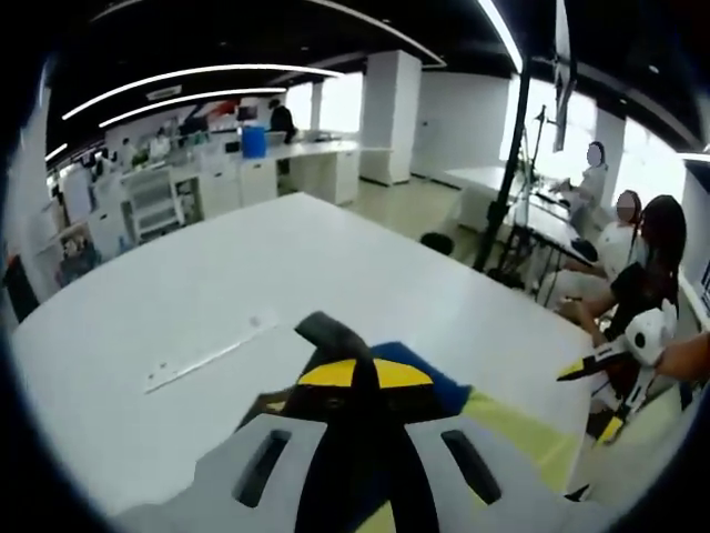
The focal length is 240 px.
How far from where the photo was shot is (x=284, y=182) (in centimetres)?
371.5

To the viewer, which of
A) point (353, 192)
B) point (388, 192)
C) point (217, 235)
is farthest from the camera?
point (388, 192)

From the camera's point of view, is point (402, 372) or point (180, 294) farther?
point (180, 294)

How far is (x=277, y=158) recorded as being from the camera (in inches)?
81.63

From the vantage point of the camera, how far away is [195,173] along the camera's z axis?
1.540 meters

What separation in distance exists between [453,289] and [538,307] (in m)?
0.234

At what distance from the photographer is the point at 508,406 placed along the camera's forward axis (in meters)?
0.256

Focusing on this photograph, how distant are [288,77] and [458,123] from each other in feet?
15.338

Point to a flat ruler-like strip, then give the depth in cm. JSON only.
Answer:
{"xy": [211, 356], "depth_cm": 29.7}

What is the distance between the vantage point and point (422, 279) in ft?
1.702

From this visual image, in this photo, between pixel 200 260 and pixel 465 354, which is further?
pixel 200 260

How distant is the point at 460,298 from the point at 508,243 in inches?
52.36

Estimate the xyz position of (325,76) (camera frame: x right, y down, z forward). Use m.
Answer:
(-0.988, -4.703, 4.584)

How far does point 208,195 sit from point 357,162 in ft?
6.438

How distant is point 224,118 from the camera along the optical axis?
4.392 metres

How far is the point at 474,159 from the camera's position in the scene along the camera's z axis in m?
3.847

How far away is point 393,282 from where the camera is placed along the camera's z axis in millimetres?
502

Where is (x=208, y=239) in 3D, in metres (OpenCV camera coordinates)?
(-0.477, -0.067, 0.603)
